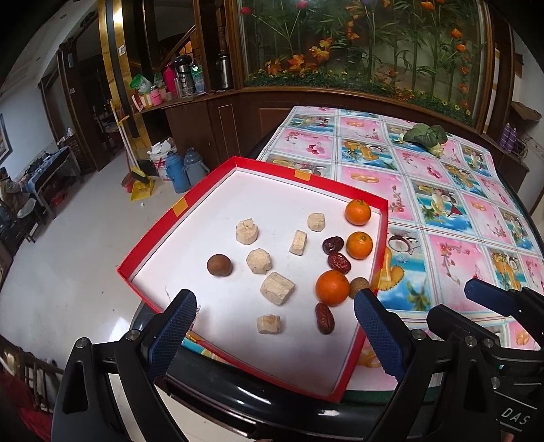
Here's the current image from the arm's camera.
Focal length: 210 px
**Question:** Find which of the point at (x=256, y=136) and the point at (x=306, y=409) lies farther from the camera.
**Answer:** point at (x=256, y=136)

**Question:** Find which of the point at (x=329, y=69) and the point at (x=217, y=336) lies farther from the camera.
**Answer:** point at (x=329, y=69)

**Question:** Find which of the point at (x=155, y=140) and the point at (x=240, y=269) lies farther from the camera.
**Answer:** point at (x=155, y=140)

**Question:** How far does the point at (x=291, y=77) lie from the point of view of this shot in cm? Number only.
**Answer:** 111.4

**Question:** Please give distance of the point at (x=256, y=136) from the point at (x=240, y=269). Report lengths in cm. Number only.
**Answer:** 144.1

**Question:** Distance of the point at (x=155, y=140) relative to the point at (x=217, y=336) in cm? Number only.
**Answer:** 200.7

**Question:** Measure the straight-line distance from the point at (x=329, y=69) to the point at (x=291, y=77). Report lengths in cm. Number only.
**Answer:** 26.1

